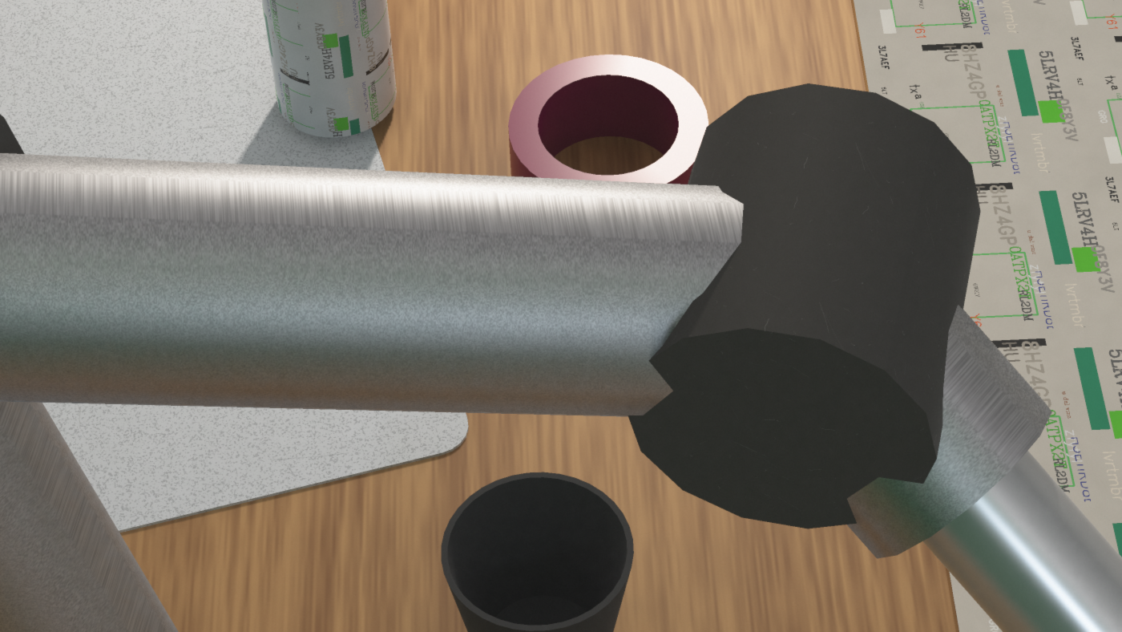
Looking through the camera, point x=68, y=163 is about 0.69 metres away.
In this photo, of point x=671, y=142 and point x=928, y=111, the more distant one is point x=928, y=111.
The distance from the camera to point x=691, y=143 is 1.34 metres.
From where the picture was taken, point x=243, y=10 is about 1.48 metres away.
